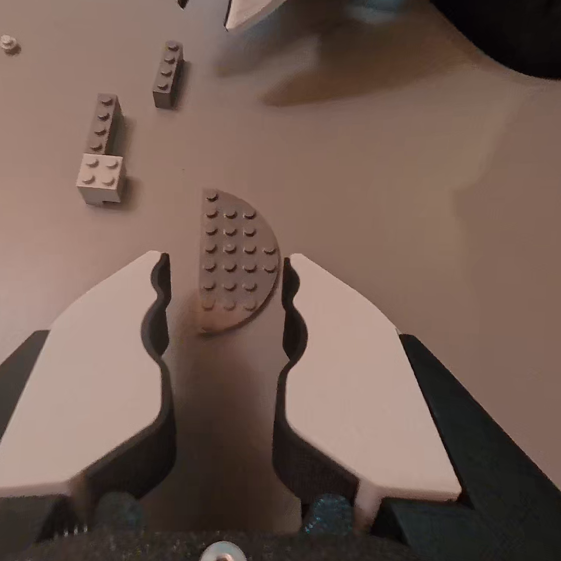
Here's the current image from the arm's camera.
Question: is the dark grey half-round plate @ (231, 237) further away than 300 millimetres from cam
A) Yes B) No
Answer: B

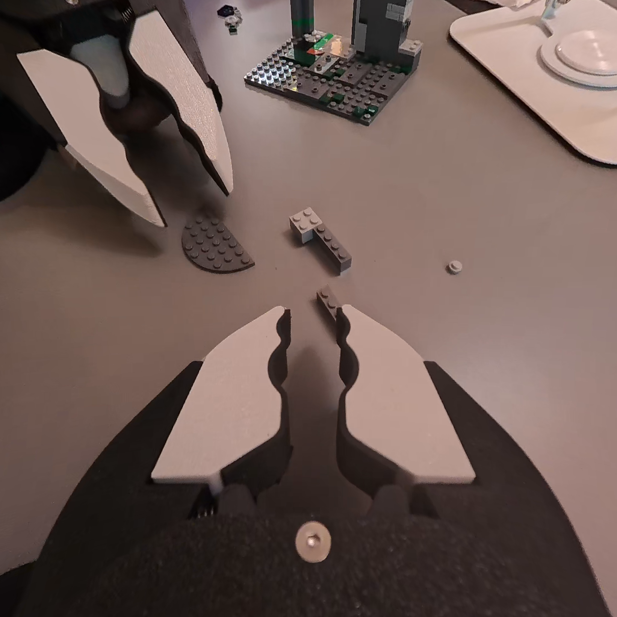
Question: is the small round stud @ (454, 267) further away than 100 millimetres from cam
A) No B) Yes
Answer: B

